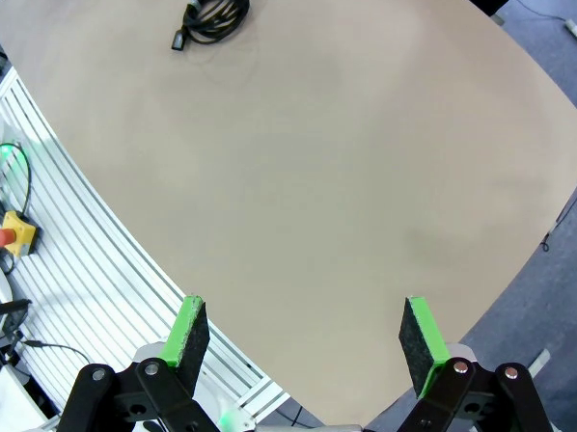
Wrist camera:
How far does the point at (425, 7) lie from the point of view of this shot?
Maybe 419 mm.
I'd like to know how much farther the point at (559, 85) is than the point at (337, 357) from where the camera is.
by 778 mm
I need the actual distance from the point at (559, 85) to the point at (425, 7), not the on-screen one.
Around 1358 mm.
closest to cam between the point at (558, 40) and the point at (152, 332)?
The point at (152, 332) is nearer.
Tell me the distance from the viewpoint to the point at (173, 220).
450 mm or so.
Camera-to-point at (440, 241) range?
It's about 412 mm away.
